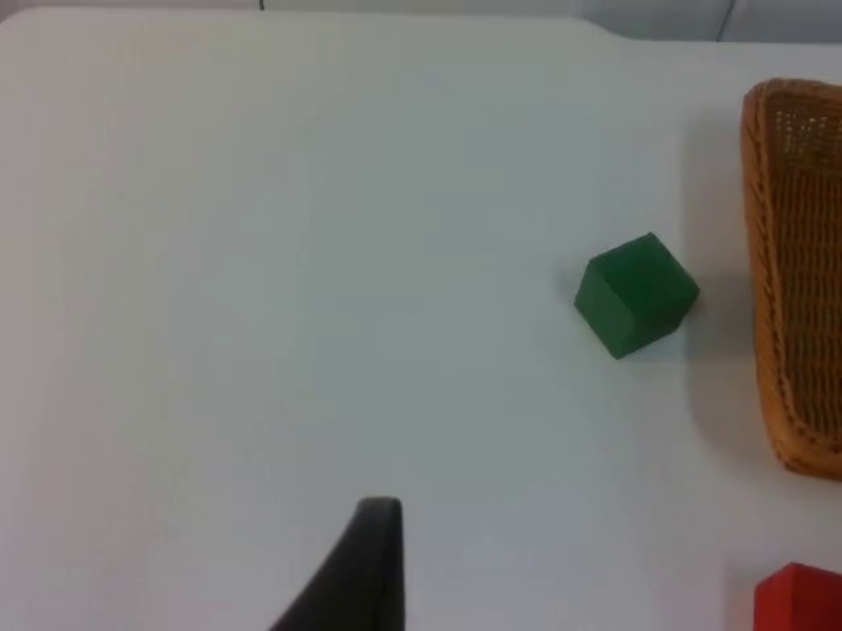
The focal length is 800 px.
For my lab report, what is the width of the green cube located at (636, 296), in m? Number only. 0.065
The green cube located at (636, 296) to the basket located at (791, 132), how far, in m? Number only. 0.207
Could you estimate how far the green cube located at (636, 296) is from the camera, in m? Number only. 0.479
